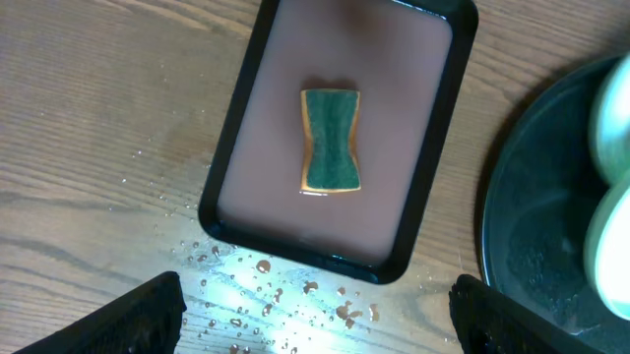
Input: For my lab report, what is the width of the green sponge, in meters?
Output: Maybe 0.045 m.
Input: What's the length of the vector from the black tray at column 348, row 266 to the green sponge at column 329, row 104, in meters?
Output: About 0.156 m.
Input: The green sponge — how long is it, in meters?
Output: Probably 0.091 m.
